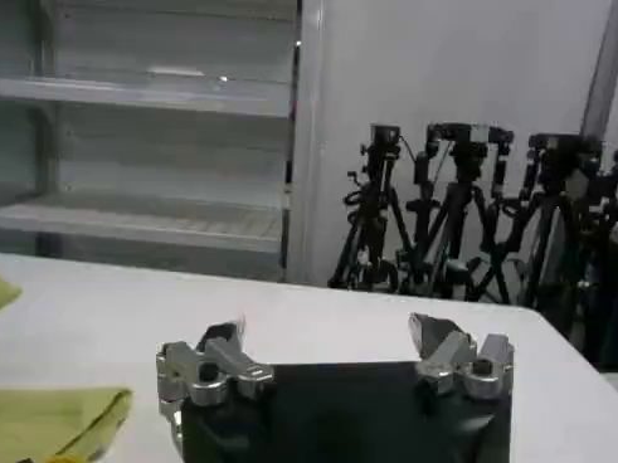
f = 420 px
Q1. Between the spot at (x=515, y=357) and the shirt seen at (x=1, y=404), what's the distance? Reply in plain English.
A1. Going straight from the spot at (x=515, y=357) to the shirt seen at (x=1, y=404) covers 0.54 metres.

Q2. Which has the larger depth value, the shirt seen at (x=1, y=404) or the spot at (x=515, y=357)? Reply in plain English.
A2. For the shirt seen at (x=1, y=404) versus the spot at (x=515, y=357), the deeper object is the spot at (x=515, y=357).

Q3. does the camera sit more than 2 metres from the spot at (x=534, y=282)
A3. no

